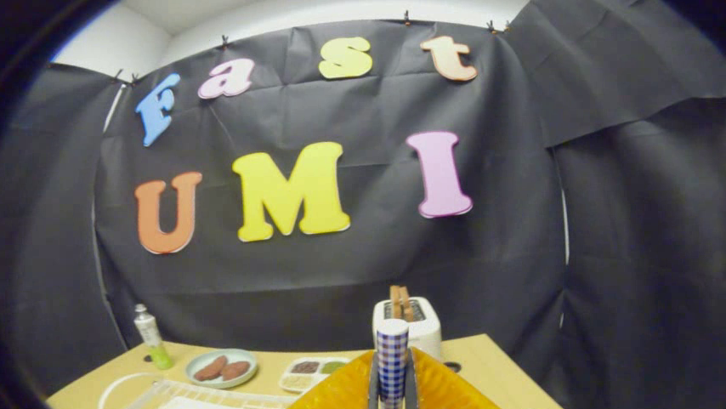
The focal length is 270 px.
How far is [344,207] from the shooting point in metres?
0.79

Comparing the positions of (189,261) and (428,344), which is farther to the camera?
(189,261)

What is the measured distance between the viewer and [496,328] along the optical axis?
27.78 inches

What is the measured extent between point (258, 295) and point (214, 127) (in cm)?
65.4

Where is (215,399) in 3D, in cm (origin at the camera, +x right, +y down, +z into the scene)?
(-32.9, 43.0, 35.4)

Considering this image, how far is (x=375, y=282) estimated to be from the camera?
748mm

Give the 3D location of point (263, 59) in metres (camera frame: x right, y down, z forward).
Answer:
(-0.399, -0.666, 0.867)

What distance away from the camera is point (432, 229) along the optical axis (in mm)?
773

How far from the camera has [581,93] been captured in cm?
56.4

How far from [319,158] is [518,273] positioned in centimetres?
74.0

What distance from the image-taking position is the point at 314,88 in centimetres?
84.8

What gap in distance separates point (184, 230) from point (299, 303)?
0.48 metres

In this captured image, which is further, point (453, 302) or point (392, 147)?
point (392, 147)

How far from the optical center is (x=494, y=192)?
31.23 inches

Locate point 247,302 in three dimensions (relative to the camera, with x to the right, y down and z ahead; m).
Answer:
(-0.362, 0.324, 0.734)

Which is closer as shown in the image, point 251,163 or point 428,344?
point 428,344

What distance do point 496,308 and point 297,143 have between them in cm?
85.6

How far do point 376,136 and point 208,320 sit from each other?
34.12 inches

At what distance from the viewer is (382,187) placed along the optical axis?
0.80 metres

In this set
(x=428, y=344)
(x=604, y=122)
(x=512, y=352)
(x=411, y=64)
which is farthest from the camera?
(x=411, y=64)

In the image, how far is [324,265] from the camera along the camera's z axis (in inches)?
29.84

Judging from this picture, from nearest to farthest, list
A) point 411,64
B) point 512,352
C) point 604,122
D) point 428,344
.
point 428,344
point 604,122
point 512,352
point 411,64

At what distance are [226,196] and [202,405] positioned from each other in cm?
66.5
